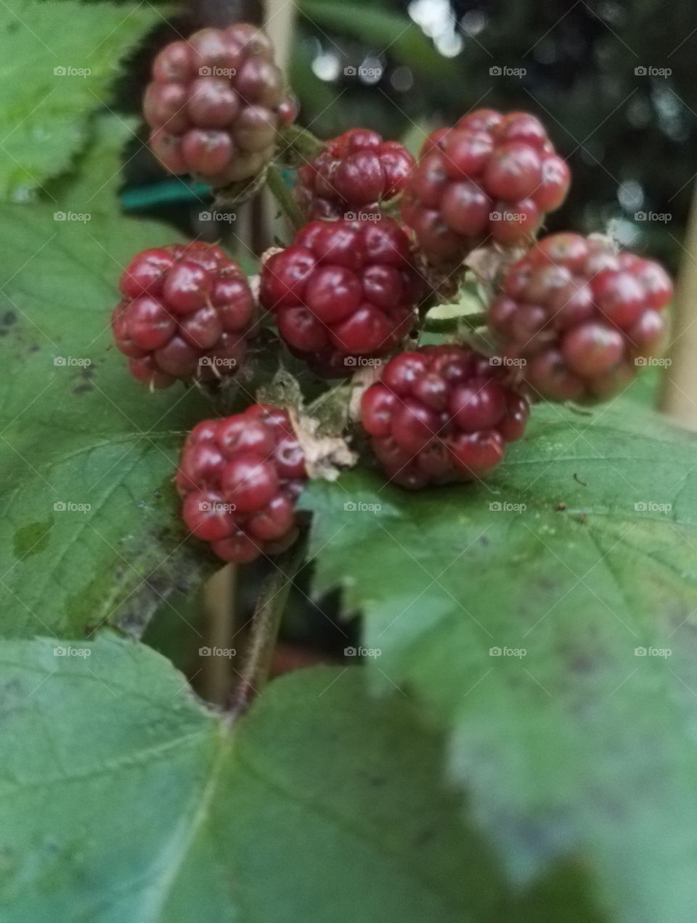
(1) Estimate the camera's range to the unripe red blackberry at column 580, row 316.
Solution: It's 11 cm away.
(2) Can you estimate how far the unripe red blackberry at column 580, row 316 is from the berry stem at column 267, row 627?
Solution: That's roughly 5 cm.
(3) How far do you reckon the spot at column 482, row 229 is from the spot at column 133, row 576?
Solution: They're about 5 cm apart.
(4) What depth would a depth sensor at the camera report for the berry stem at column 267, row 627?
Solution: The depth is 14 cm.
(5) How far does the spot at column 553, row 440 lie from the point of view of this shot?
Solution: It's 15 cm away.
(6) how far apart the spot at column 398, row 515 and the spot at column 553, row 440
Solution: It's about 3 cm.
(7) what is distance of the spot at column 398, row 515 to the camera
Solution: It's 13 cm away.
(8) Depth to the spot at column 482, row 229, please.
Solution: Its depth is about 12 cm.
